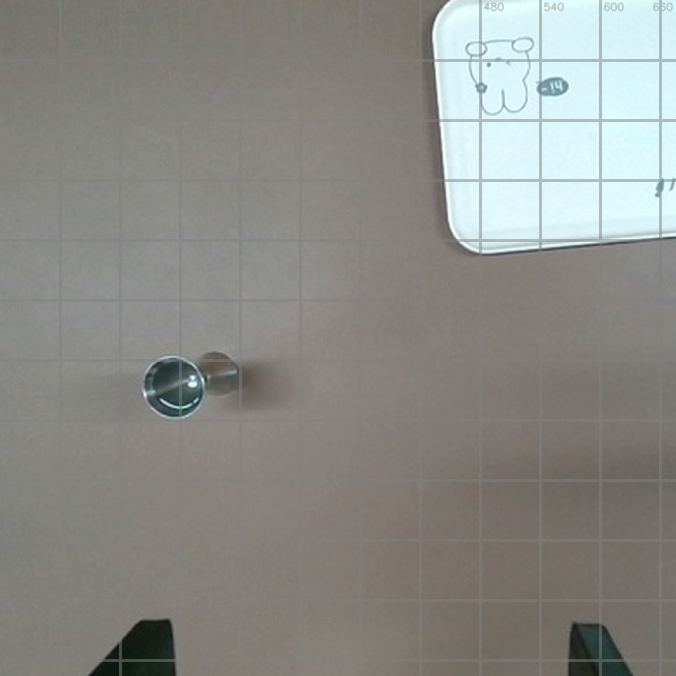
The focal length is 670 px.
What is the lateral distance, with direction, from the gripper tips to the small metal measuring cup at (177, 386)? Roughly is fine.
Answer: 17 centimeters left
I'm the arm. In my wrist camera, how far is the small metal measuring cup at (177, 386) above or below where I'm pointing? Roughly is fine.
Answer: 5 centimeters up
